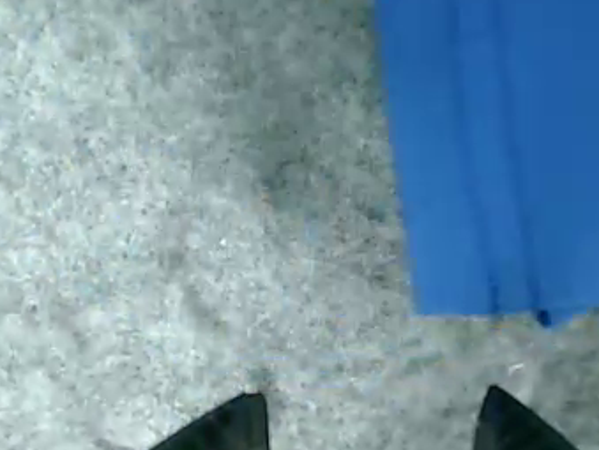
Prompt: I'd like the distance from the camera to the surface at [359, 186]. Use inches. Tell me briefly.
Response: The camera is separated from the surface at [359, 186] by 5.7 in.

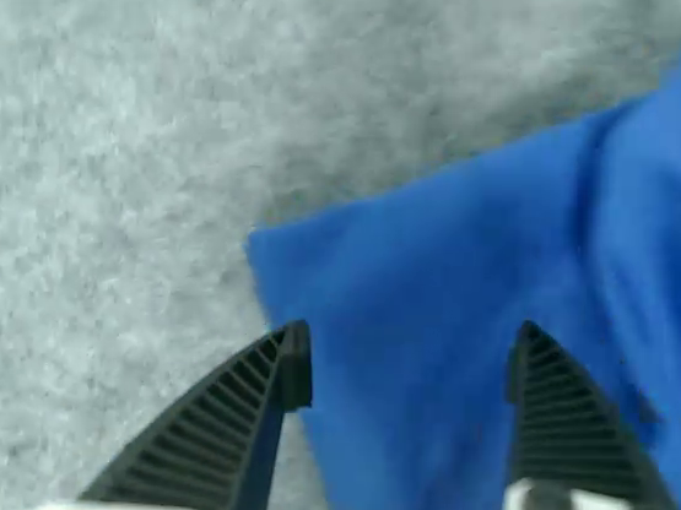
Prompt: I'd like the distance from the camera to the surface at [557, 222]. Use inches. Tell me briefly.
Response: The camera is separated from the surface at [557, 222] by 6.3 in.

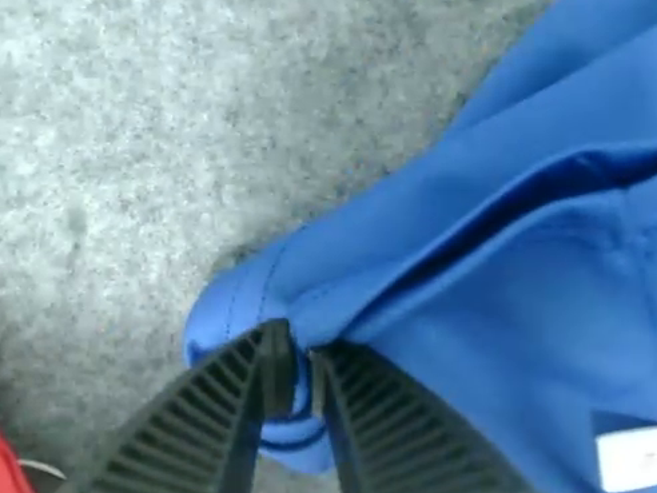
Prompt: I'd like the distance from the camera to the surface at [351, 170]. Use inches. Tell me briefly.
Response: The camera is separated from the surface at [351, 170] by 5.9 in.

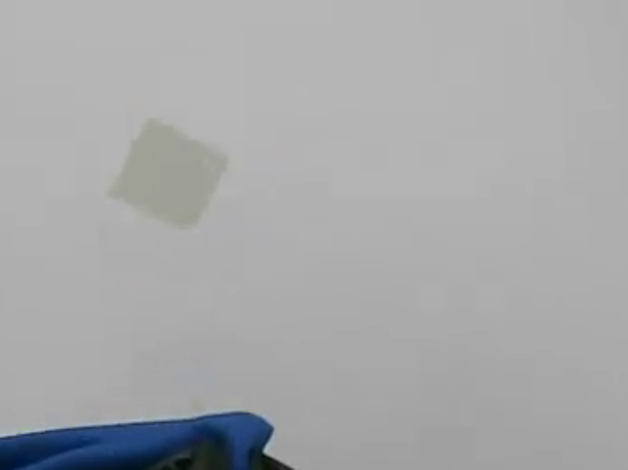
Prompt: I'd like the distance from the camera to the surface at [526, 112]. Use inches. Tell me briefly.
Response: The camera is separated from the surface at [526, 112] by 16.2 in.

